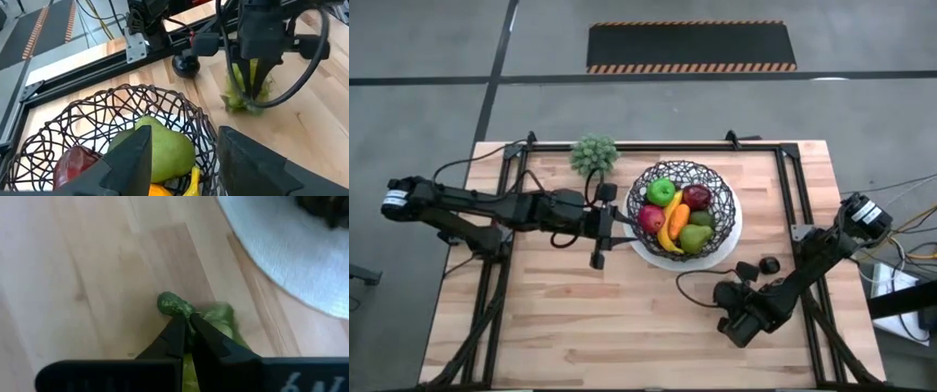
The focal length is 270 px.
### distance camera the pear located at column 161, row 146
Tell me briefly.
32.9 cm, roughly.

### Is the spot at pixel column 55, row 27 nearer than 580 cm to the camera or not?
yes

### The spot at pixel column 227, row 177 and the spot at pixel column 255, row 22: which one is nearer to the camera? Tell me briefly.
The spot at pixel column 227, row 177 is in front.

### hey which is further back, the spot at pixel column 68, row 187 or the spot at pixel column 43, row 18
Tell me briefly.
The spot at pixel column 43, row 18 is further away.

